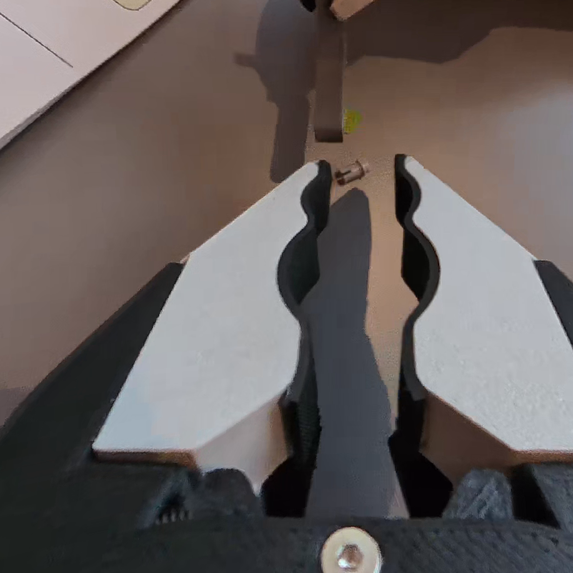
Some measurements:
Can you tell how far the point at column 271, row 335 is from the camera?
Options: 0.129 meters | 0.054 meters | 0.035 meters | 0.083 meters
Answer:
0.083 meters
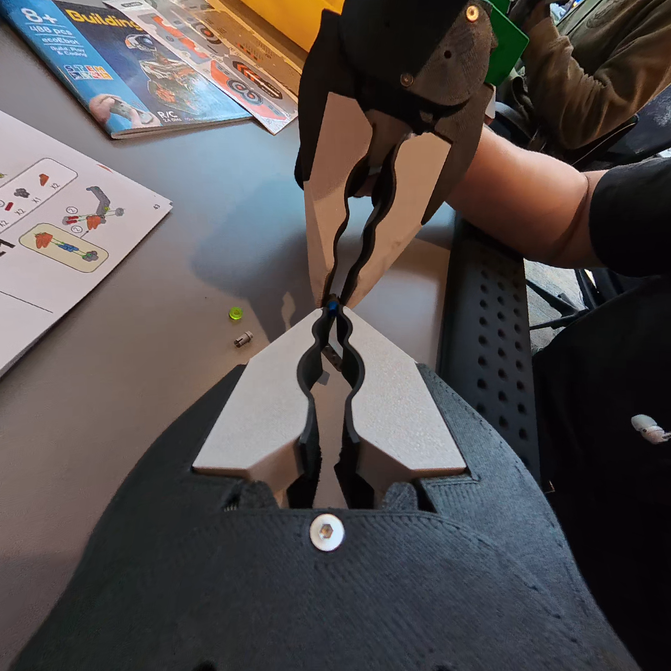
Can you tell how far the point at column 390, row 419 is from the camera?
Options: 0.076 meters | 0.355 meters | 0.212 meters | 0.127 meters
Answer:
0.076 meters
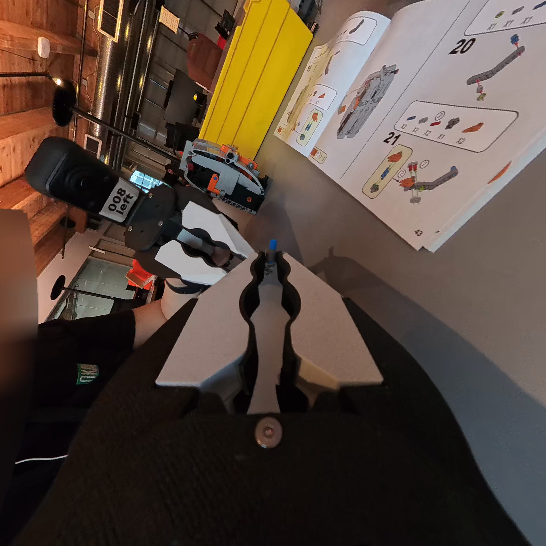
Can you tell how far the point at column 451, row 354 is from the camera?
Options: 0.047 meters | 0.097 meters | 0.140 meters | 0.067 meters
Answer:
0.097 meters
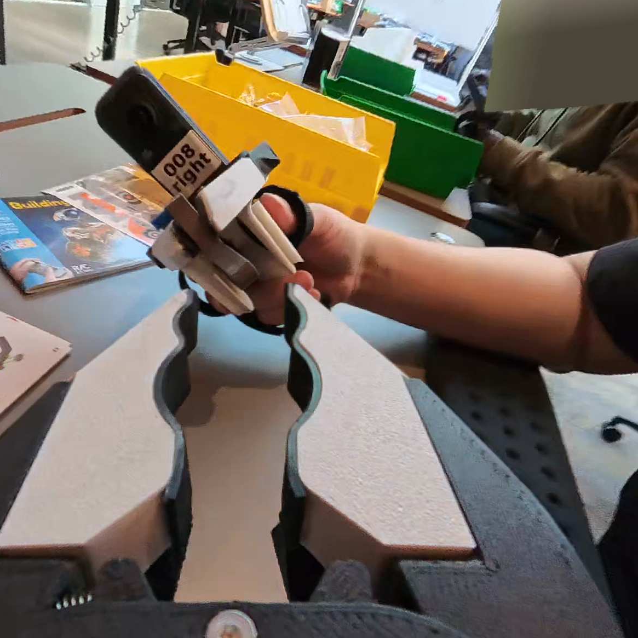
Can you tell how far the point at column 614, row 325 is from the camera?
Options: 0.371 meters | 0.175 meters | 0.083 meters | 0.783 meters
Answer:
0.371 meters
